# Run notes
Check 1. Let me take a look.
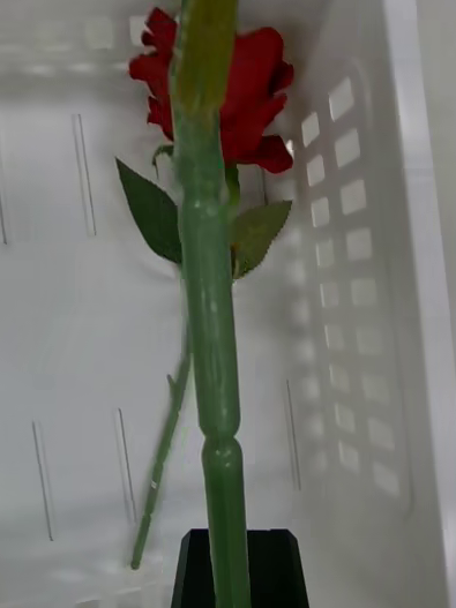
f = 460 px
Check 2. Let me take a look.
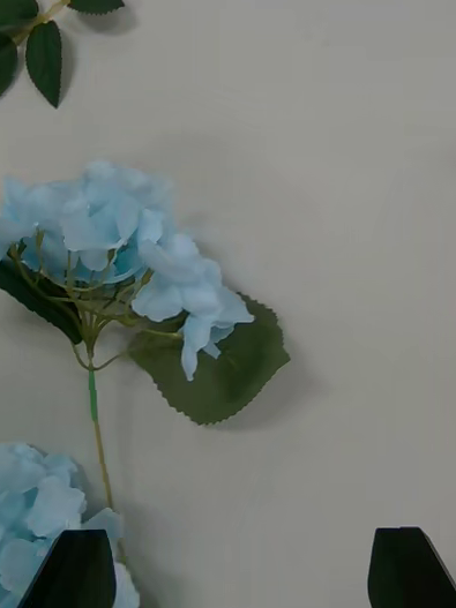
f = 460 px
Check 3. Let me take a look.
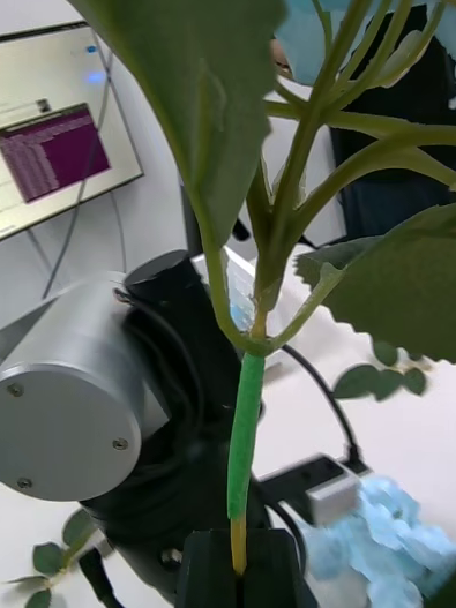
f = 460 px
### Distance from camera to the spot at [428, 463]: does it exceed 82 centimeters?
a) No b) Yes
a

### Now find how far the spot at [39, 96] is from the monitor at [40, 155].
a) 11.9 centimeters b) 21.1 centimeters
b

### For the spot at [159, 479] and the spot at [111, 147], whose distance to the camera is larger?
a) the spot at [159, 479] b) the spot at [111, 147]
b

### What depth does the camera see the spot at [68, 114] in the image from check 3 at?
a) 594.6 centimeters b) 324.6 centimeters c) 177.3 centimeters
c

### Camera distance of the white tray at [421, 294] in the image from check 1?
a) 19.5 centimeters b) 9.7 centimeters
a

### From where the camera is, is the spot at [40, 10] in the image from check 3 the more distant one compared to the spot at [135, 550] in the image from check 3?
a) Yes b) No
a

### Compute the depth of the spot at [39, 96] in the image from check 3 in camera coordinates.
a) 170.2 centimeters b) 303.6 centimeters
a

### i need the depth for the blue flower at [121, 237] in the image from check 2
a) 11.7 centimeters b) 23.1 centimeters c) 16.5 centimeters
b

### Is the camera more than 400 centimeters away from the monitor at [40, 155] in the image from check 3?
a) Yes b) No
b

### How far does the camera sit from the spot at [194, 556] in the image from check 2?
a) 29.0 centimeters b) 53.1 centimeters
a

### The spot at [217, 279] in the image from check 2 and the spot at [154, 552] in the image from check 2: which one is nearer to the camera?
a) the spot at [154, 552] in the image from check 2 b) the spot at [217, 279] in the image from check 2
b

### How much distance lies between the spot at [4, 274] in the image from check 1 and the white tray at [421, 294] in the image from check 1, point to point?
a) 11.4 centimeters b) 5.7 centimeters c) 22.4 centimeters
c

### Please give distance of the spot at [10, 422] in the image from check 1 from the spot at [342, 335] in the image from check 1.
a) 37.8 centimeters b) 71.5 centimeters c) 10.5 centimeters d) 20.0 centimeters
d

